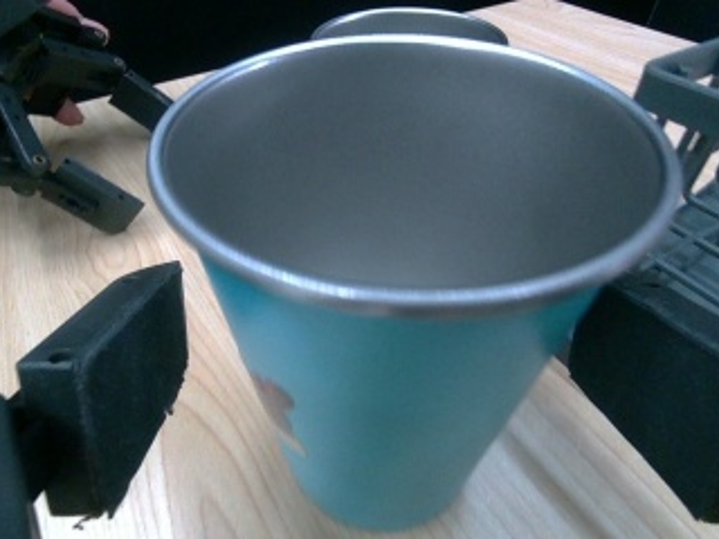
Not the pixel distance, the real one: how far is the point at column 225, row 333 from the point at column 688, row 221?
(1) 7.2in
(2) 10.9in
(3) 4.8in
(1) 7.2in

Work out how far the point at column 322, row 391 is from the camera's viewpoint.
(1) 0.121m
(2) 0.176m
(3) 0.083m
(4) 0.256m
(3) 0.083m

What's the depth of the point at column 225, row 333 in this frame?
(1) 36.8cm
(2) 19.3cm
(2) 19.3cm

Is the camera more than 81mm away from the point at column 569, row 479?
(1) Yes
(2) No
(1) Yes

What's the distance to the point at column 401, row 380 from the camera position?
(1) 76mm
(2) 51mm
(1) 76mm

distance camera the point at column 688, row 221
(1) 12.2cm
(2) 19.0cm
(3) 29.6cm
(2) 19.0cm

